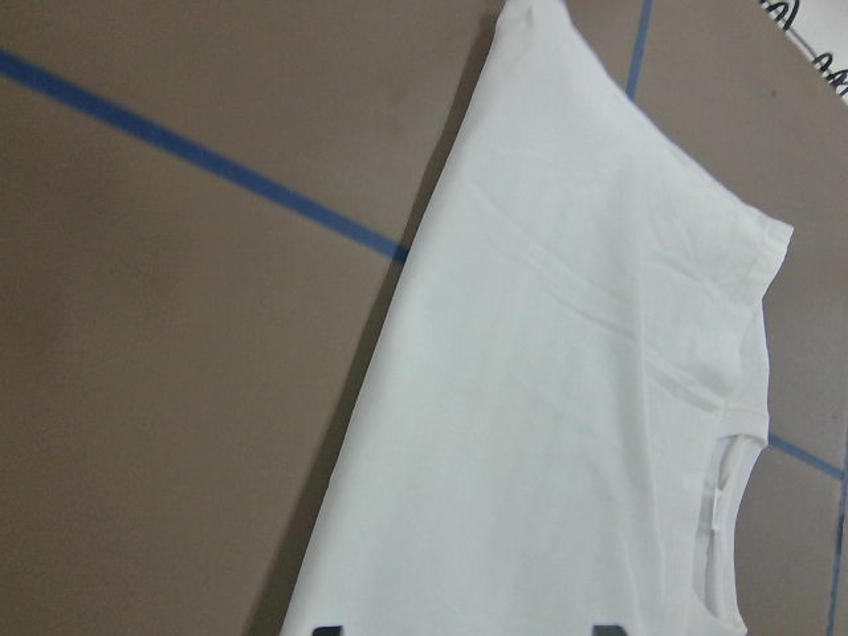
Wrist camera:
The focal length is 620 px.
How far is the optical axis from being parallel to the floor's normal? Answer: About 34°.
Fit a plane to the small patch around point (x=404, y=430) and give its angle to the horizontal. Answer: About 2°.
